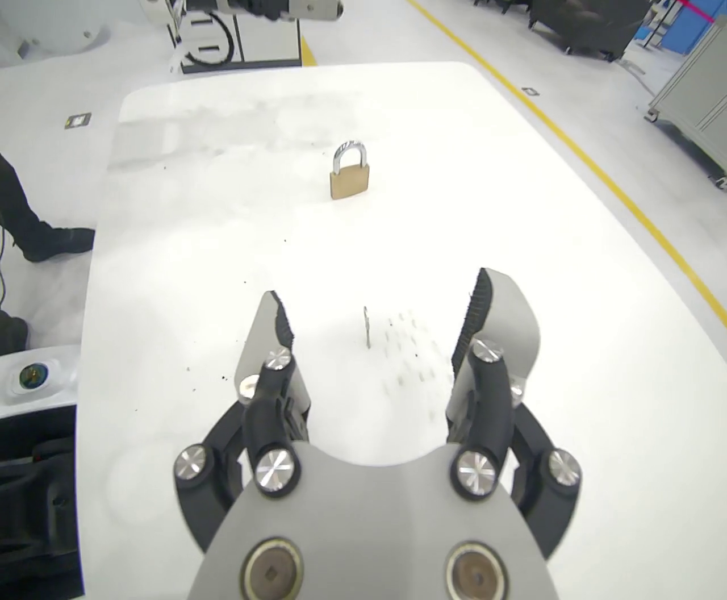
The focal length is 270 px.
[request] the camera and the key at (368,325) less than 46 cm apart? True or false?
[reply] True.
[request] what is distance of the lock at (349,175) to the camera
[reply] About 29.2 cm.
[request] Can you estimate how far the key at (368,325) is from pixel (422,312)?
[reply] About 5.2 cm.
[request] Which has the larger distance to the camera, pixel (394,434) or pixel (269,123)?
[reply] Pixel (269,123).
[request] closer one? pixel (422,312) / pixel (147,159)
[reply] Pixel (422,312).
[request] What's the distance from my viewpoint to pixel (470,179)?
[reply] About 35.1 cm.
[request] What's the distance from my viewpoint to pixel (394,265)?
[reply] About 27.3 cm.
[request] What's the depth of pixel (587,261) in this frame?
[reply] About 30.1 cm.
